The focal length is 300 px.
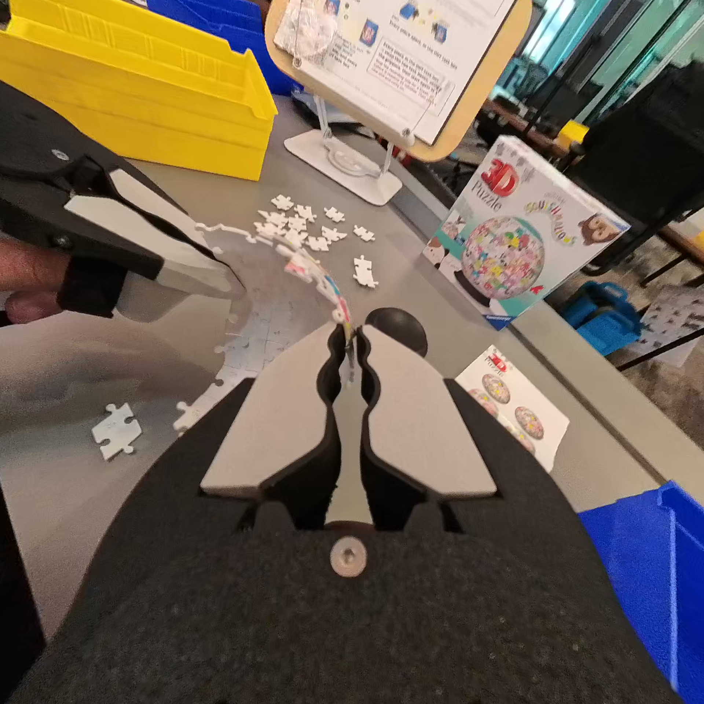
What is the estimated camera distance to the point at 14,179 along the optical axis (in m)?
0.119

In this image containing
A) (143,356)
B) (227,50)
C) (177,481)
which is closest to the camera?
(177,481)

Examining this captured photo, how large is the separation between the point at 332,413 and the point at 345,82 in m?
0.562

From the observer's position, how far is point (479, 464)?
0.225 feet

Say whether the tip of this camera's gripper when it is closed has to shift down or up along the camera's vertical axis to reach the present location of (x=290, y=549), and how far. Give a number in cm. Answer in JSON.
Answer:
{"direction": "down", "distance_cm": 4.4}

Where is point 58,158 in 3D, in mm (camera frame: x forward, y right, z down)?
(136, -135, -89)

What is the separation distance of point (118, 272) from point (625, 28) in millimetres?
2057

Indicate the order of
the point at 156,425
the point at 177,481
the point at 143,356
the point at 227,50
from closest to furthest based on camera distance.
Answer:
1. the point at 177,481
2. the point at 156,425
3. the point at 143,356
4. the point at 227,50

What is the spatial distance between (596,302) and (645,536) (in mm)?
2142

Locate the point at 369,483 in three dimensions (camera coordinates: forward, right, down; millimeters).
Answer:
(74, 4, 33)

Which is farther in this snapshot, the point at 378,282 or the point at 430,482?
the point at 378,282

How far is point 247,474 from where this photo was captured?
0.215 feet

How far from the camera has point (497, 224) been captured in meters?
0.423

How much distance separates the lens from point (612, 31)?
1231mm

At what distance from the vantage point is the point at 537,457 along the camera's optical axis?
14.02 inches

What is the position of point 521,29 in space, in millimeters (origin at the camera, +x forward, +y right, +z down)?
(410, 236, -448)

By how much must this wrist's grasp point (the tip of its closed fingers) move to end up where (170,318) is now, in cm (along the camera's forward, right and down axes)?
(14.5, -17.6, -2.3)

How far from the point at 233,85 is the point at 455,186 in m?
2.610

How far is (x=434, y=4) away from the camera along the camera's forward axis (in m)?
0.411

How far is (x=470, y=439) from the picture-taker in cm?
7.5

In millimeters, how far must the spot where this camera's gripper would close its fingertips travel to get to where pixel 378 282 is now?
301

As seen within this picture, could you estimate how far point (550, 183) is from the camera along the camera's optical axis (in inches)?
14.26

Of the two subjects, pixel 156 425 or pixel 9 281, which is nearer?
pixel 9 281

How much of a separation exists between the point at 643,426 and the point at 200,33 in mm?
925

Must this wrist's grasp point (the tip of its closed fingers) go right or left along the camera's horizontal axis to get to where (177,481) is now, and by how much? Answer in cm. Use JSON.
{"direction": "left", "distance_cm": 3.7}

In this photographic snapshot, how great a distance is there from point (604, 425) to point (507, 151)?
41.7cm

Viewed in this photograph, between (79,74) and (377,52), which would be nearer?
(79,74)
